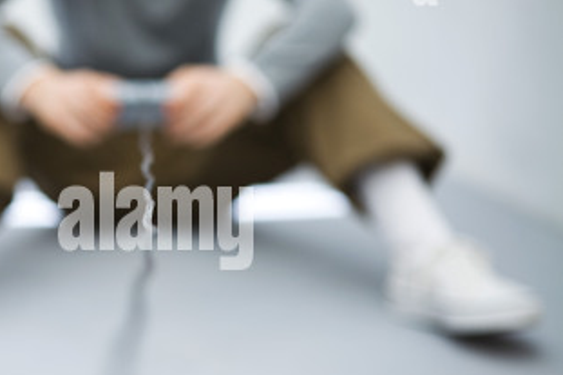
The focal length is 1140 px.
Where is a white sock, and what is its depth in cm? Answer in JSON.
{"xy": [404, 211], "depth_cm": 172.7}
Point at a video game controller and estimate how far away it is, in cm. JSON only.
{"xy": [142, 104], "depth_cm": 160.9}
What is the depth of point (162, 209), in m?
2.04
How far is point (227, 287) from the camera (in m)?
1.85
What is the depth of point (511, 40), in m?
2.36
